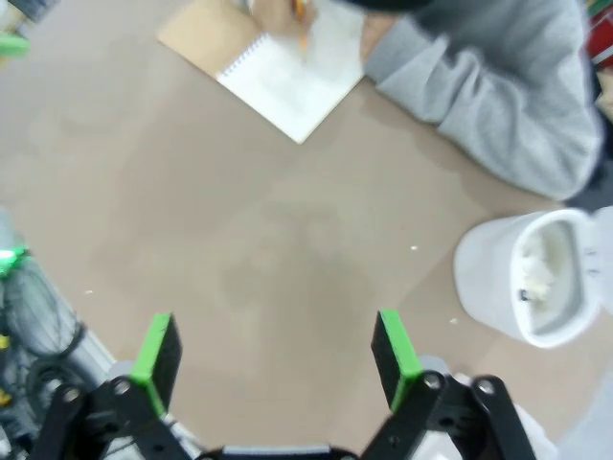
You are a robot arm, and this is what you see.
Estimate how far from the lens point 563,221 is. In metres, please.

0.303 m or so.

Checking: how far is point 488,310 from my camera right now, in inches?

Somewhere near 13.4 in.

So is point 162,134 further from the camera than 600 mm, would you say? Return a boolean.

false

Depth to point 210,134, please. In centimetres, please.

That's 41.3 cm.

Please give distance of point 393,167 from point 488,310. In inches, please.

Straight line: 8.0 in.

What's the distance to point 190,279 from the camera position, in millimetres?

The depth is 411 mm.

